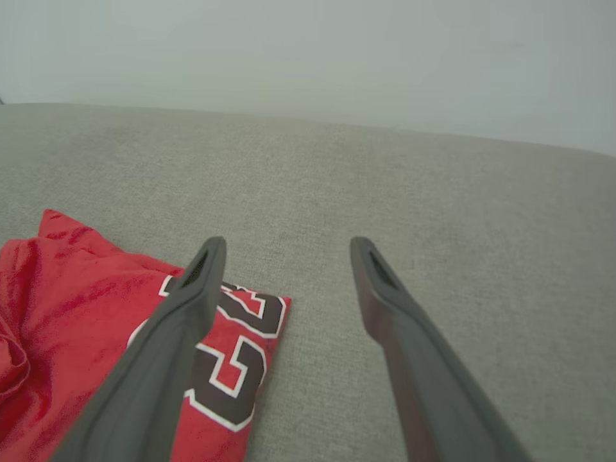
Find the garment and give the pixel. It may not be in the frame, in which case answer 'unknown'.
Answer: (x=67, y=333)
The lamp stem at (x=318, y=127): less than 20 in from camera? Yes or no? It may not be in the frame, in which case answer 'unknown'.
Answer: unknown
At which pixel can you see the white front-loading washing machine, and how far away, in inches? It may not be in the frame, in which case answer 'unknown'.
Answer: unknown
